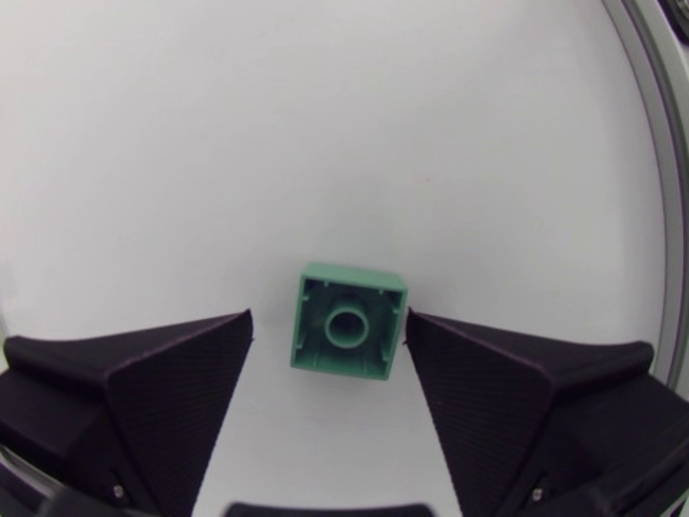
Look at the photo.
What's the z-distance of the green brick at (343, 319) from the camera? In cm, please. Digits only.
11
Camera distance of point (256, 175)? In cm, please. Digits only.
11
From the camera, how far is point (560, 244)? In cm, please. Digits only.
11
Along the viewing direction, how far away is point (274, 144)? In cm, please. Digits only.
11
